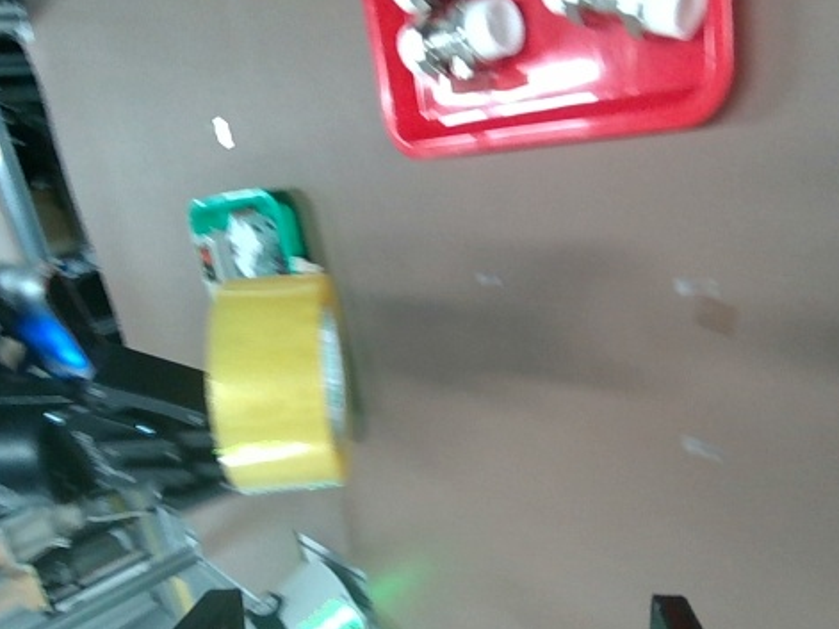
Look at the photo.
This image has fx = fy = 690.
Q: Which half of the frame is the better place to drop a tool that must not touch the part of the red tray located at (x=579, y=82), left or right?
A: Left
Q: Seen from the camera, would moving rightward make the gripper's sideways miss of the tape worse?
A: Yes
